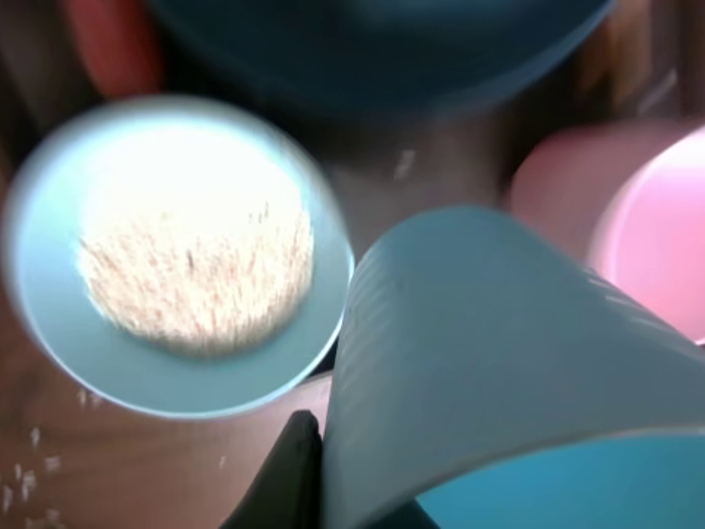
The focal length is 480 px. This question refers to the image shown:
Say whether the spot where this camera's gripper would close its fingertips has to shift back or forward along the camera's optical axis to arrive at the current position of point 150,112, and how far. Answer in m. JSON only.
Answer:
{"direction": "forward", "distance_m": 0.053}

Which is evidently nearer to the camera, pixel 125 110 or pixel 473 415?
pixel 473 415

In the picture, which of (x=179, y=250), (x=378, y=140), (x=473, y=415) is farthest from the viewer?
(x=378, y=140)

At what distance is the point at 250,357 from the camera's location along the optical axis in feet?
0.678

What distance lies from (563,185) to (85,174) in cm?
17.2

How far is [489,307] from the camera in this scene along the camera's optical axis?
0.077 meters

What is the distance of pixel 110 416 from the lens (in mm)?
231

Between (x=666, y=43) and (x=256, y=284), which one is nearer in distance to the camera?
(x=256, y=284)

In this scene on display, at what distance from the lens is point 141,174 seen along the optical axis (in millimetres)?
164

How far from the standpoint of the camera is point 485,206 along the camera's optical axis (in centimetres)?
23.1

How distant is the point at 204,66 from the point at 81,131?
62 mm

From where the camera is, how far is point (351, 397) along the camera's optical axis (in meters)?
0.076

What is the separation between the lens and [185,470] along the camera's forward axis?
0.817ft

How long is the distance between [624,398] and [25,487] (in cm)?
28.7

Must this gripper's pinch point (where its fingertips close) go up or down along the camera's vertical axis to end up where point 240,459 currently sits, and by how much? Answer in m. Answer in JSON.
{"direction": "down", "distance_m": 0.071}

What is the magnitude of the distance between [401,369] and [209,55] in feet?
0.402

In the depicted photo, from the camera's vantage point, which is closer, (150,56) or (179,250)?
(150,56)

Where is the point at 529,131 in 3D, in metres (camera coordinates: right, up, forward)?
(0.081, 0.061, 0.224)

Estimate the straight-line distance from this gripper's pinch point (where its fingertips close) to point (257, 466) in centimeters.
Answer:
18.5

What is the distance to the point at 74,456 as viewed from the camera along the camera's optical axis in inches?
9.23

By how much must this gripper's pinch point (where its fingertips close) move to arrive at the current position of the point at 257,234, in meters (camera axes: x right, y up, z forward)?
(-0.032, 0.046, 0.096)

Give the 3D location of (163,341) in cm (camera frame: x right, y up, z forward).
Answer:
(-8.3, -3.4, 20.5)

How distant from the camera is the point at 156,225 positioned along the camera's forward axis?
0.594ft

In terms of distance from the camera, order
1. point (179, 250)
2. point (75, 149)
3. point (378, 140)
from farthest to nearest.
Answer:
point (378, 140), point (179, 250), point (75, 149)

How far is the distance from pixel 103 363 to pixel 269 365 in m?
0.067

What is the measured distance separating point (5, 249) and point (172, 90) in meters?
0.101

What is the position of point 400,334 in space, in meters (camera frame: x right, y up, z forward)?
(0.008, -0.012, 0.080)
